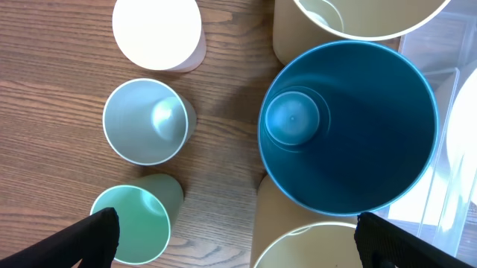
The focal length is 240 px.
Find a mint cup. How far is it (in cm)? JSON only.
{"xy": [146, 201], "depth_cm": 30.4}
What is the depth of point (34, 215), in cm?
31.8
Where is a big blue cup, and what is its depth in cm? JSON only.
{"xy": [348, 123], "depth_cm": 21.5}
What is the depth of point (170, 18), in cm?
20.2
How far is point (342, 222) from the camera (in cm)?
12.7
